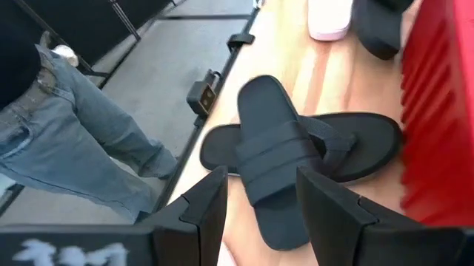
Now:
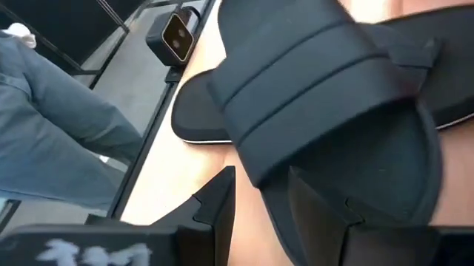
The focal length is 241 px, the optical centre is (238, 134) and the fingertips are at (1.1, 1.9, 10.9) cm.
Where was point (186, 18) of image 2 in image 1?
[211, 80]
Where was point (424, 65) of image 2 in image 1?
[345, 149]
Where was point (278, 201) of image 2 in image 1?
[266, 215]
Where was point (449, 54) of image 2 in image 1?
[362, 143]
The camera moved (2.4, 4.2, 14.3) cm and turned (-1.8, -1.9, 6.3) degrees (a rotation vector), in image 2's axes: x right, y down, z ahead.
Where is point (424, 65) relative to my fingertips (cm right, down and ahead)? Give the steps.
In image 1: (345, 149)
Lens distortion: small
Without the rotation = (345, 149) rotated by (1.8, 1.9, -6.3) degrees = (355, 129)
Shift in x = 355 - 424 = -69 px
Pixels from centre = 355 - 238 = 117 px
Depth = (focal length · move right - pixels from centre · move ahead) / shift = (241 · 2.4 - 117 · 14.3) / (-69) = (578.4 - 1673.1) / (-69) = -1094.7 / (-69) = 15.9 cm
Right of the camera ≈ 12.5 cm
Down from the camera ≈ -4.6 cm
From the fingertips = (right, down, depth) - fingertips = (12.5, -4.6, 15.9) - (1.1, 1.9, 10.9) = (11.4, -6.5, 5.0) cm
Between the fingers? no
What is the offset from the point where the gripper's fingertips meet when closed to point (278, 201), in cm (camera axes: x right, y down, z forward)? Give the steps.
In image 1: (266, 215)
Lens distortion: small
Without the rotation = (266, 215) rotated by (1.8, 1.9, -6.3) degrees = (282, 203)
Shift in x = 282 - 278 = 4 px, too small to triangulate
Estimated depth ≈ 11.9 cm
Right of the camera = (x - centre x) · depth / focal length = (278 - 238) · 11.9 / 241 = 2.0 cm
Down from the camera = (y - centre y) · depth / focal length = (201 - 134) · 11.9 / 241 = 3.3 cm
From the fingertips = (right, down, depth) - fingertips = (2.0, 3.3, 11.9) - (1.1, 1.9, 10.9) = (0.9, 1.4, 1.0) cm
Between the fingers? maybe
